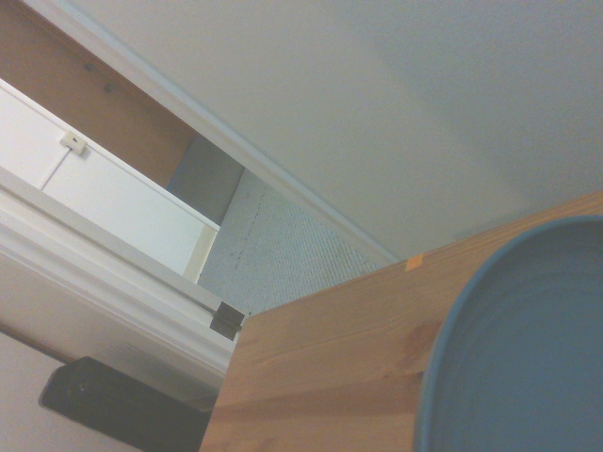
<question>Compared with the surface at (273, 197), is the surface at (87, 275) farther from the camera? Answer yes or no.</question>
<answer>No.</answer>
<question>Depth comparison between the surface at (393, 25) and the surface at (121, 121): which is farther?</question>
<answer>The surface at (121, 121).</answer>
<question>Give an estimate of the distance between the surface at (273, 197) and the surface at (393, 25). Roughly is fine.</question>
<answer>About 2.8m.</answer>
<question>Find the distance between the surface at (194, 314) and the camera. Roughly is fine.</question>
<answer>About 2.1m.</answer>
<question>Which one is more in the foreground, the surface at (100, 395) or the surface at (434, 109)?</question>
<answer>The surface at (434, 109).</answer>
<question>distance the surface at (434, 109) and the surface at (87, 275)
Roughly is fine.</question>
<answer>About 1.4m.</answer>
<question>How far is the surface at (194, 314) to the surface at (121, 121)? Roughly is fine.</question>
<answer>About 4.4m.</answer>
